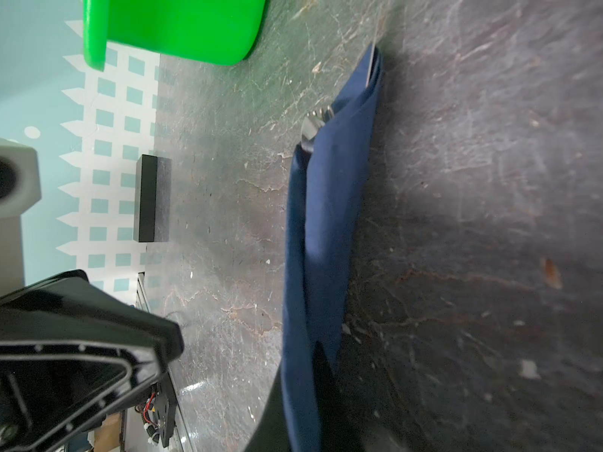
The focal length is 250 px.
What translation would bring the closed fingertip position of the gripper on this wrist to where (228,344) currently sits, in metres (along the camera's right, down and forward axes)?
(-0.062, 0.045, 0.121)

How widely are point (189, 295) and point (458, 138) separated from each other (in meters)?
0.310

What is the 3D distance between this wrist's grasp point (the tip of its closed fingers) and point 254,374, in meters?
0.105

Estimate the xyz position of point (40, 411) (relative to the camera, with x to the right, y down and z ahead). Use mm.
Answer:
(-116, 77, 117)

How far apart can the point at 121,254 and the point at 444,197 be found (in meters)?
0.720

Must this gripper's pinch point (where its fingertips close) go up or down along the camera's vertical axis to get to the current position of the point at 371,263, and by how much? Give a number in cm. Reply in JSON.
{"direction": "up", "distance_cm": 3.3}

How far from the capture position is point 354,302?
113mm

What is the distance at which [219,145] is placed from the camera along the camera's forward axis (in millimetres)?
244

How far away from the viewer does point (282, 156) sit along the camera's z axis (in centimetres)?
16.0

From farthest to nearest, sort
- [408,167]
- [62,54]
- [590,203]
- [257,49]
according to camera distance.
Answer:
[62,54], [257,49], [408,167], [590,203]

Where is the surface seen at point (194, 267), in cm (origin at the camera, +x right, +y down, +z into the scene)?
(-12.3, 4.4, 29.4)

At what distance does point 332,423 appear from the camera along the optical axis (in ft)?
0.200

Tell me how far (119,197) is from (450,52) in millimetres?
694

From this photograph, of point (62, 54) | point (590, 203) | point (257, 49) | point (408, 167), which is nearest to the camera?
point (590, 203)

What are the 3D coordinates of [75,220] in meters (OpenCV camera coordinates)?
(-0.487, -0.011, 0.553)

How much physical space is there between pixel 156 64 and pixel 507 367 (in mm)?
752

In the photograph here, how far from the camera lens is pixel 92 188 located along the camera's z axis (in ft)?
1.831

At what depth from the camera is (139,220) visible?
0.484 meters

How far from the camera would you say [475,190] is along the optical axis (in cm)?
7.7

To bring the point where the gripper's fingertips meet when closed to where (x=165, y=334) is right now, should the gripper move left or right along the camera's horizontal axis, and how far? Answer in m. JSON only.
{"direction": "left", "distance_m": 0.065}

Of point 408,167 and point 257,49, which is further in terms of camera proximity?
point 257,49

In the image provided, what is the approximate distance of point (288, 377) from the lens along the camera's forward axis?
6.9cm

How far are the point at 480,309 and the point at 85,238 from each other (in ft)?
2.381

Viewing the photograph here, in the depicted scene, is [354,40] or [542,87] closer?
[542,87]

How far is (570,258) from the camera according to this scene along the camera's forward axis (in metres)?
0.062

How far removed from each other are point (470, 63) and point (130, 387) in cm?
17.8

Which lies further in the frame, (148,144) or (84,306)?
(148,144)
